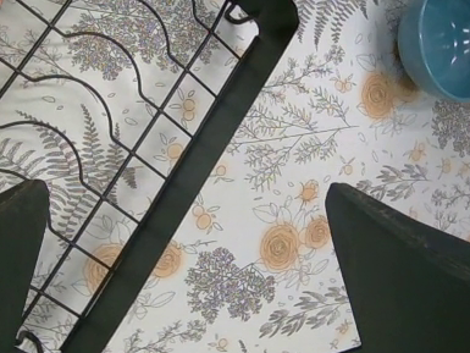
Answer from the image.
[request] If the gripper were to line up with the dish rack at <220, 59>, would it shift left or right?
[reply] right
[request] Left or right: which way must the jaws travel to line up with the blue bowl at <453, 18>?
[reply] right
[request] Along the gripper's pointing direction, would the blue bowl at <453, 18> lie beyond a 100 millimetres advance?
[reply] Yes.
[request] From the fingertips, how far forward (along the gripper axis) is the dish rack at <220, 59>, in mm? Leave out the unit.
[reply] 207
